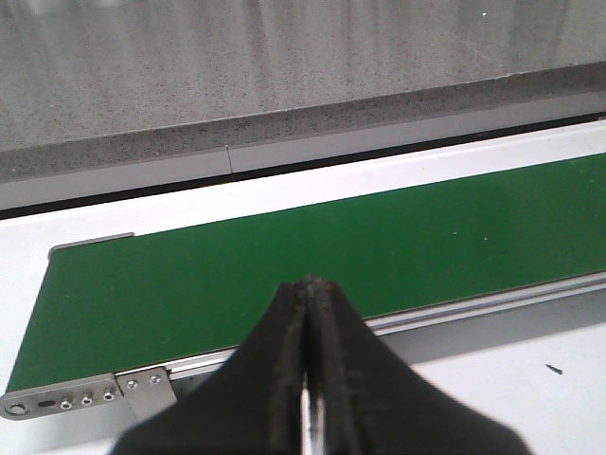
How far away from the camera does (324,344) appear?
3.46 inches

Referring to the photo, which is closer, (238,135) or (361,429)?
(361,429)

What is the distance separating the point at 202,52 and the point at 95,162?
285 millimetres

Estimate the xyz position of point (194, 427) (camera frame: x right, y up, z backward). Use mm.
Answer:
(-14, -28, -61)

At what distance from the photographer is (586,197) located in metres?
0.442

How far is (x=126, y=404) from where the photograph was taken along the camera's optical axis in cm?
38.2

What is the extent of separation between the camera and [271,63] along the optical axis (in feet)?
2.308

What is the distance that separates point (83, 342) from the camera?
35.2 centimetres

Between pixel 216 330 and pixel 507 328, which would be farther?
pixel 507 328

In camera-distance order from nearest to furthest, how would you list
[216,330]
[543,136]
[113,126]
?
[216,330] < [113,126] < [543,136]

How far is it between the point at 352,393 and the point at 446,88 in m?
0.590

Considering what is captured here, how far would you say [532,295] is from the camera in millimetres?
365

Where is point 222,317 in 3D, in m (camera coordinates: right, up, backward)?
(-0.064, -0.086, -0.362)

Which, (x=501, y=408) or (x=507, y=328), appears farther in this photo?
(x=507, y=328)

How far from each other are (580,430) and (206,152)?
475mm

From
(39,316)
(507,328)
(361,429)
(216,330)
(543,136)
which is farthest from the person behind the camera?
(543,136)

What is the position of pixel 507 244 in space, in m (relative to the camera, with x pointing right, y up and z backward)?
(0.175, -0.032, -0.402)

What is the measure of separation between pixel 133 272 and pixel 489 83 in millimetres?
492

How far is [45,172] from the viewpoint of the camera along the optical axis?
56.7cm

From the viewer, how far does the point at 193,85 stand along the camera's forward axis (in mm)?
651

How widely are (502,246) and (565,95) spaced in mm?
382

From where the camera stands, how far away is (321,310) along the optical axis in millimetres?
100
